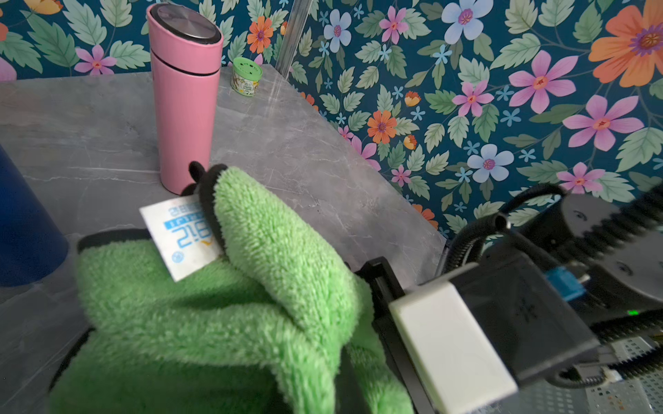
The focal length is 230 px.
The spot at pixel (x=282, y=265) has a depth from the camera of 7.0 cm.
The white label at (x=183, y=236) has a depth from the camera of 8.1 cm.
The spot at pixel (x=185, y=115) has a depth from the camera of 26.5 cm.
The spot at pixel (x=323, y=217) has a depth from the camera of 45.4 cm.
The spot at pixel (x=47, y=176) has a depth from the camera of 28.9 cm.
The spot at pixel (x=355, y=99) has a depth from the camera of 64.4 cm.
